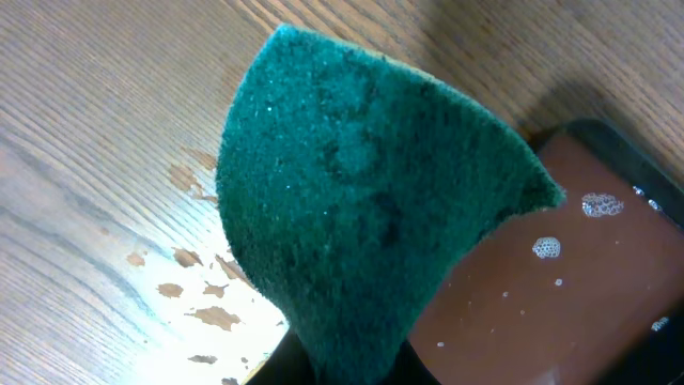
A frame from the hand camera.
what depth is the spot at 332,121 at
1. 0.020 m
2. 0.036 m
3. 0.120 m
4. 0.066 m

4

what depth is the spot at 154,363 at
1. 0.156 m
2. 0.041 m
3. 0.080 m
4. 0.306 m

4

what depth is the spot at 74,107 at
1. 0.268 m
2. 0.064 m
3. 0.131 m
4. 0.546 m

1

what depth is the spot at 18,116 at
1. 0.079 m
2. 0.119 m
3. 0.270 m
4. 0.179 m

3

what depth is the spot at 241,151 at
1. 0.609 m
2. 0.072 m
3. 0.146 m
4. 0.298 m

2

